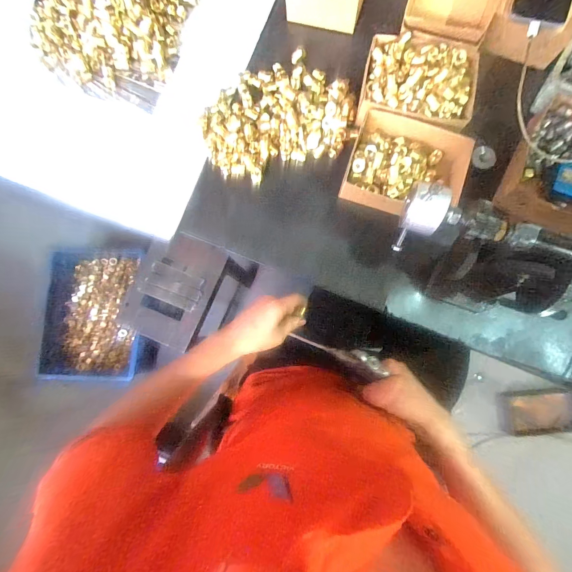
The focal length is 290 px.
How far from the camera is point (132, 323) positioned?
2.235 feet

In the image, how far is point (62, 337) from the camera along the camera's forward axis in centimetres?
99.2

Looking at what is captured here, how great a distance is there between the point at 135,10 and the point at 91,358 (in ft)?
3.031

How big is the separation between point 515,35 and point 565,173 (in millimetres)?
217

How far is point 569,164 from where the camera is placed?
1.395ft

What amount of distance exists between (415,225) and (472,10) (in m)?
0.442

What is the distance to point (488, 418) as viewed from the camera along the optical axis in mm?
986

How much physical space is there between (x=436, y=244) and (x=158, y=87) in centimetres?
53.0

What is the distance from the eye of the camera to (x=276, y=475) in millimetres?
239

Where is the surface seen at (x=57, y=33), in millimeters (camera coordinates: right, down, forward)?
(-376, -416, 483)

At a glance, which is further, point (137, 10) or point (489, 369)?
point (489, 369)

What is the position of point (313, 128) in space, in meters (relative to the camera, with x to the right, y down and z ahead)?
(0.043, -0.244, 0.455)

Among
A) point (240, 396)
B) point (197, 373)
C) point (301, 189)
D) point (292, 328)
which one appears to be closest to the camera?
point (197, 373)

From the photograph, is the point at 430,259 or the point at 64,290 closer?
the point at 430,259

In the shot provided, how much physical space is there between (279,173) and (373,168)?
0.146m

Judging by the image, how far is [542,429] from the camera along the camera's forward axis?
980 millimetres

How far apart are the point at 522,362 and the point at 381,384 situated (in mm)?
216

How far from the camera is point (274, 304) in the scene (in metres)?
0.398

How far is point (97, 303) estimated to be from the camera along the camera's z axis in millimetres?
983

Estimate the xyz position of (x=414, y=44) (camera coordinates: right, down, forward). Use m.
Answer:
(0.189, -0.354, 0.429)

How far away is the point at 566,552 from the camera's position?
1042mm

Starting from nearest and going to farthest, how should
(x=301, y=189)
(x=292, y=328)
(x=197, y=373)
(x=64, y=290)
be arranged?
(x=197, y=373) < (x=292, y=328) < (x=301, y=189) < (x=64, y=290)

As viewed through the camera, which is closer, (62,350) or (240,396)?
(240,396)
